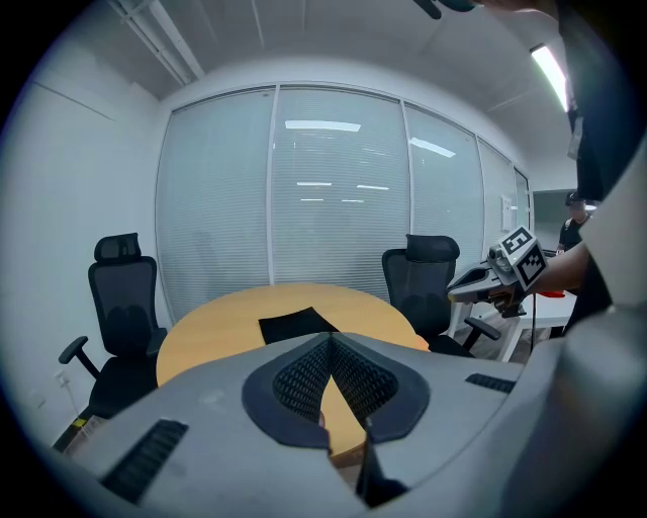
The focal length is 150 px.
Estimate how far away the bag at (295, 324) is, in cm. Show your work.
True size ≈ 24.2 cm
Endpoints: (261, 331), (325, 319)
Size in the image = √((325 - 261)² + (331 - 319)²) = 65 px
Depth = focal length × true size / size in the image = 150 × 24.2 / 65 = 55.8 cm
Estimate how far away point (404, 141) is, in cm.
96.9
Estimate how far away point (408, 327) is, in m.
0.501
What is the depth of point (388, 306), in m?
0.685
